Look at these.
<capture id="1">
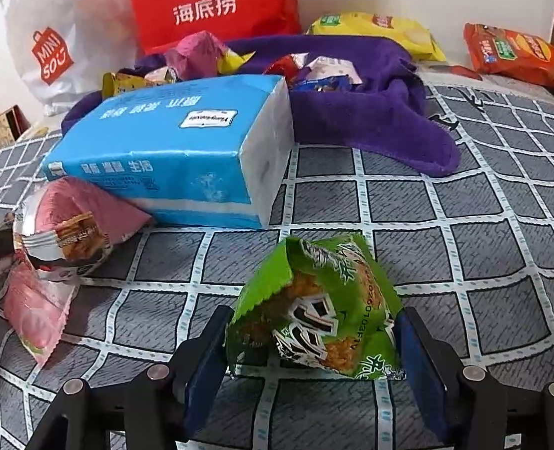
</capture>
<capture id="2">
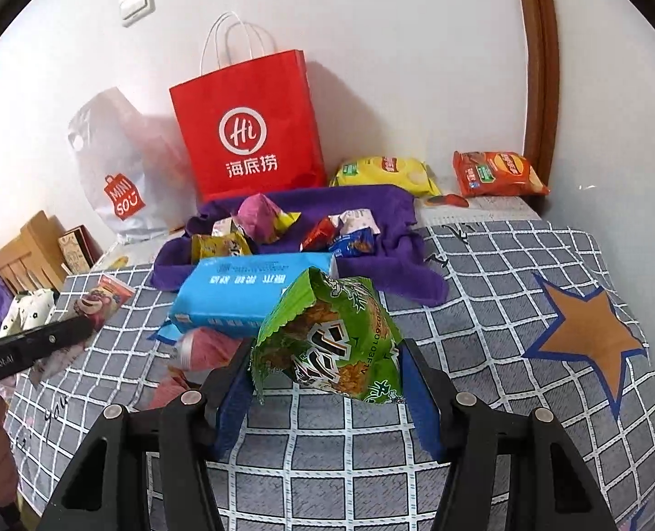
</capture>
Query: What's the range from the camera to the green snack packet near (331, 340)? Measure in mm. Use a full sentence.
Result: Along the camera's viewing axis, the green snack packet near (331, 340) is 103 millimeters out.
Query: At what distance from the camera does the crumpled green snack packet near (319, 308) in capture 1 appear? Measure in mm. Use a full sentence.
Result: Measured from the camera, the crumpled green snack packet near (319, 308) in capture 1 is 98 millimeters away.
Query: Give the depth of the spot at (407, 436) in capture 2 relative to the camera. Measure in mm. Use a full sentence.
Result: The depth of the spot at (407, 436) in capture 2 is 172 millimeters.
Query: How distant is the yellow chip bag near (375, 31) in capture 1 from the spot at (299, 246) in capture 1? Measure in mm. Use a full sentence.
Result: The estimated distance from the yellow chip bag near (375, 31) in capture 1 to the spot at (299, 246) in capture 1 is 364 millimeters.
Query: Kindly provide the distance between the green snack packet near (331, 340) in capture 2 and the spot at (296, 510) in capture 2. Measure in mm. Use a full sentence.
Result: The segment joining the green snack packet near (331, 340) in capture 2 and the spot at (296, 510) in capture 2 has a length of 146 millimeters.
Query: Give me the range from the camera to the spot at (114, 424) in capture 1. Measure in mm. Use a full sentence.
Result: The camera's distance to the spot at (114, 424) in capture 1 comes out to 64 millimeters.
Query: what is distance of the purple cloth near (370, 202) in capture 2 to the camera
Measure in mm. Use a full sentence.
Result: The depth of the purple cloth near (370, 202) in capture 2 is 433 millimeters.
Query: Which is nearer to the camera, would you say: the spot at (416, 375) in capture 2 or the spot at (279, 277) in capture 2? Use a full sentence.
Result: Of the spot at (279, 277) in capture 2 and the spot at (416, 375) in capture 2, the one nearer the lens is the spot at (416, 375) in capture 2.
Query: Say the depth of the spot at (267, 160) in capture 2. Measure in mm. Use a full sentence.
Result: The depth of the spot at (267, 160) in capture 2 is 442 millimeters.
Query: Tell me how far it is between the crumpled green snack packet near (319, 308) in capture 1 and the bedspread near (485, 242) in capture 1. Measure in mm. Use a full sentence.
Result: From the crumpled green snack packet near (319, 308) in capture 1 to the bedspread near (485, 242) in capture 1 it is 102 millimeters.
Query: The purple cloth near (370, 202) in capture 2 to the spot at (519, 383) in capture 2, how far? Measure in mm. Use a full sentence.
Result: The 3D distance between the purple cloth near (370, 202) in capture 2 and the spot at (519, 383) in capture 2 comes to 334 millimeters.
